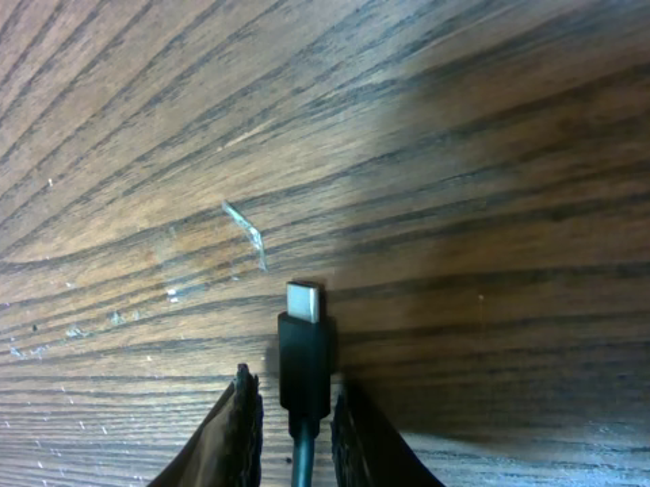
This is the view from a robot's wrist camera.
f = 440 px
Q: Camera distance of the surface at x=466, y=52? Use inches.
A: about 2.6 inches
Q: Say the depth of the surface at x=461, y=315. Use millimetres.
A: about 81 millimetres
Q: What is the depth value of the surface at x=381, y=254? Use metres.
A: about 0.083 metres
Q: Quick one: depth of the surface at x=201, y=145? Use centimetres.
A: about 9.3 centimetres
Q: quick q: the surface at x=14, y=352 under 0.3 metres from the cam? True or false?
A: true
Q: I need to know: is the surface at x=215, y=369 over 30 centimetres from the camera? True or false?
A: false
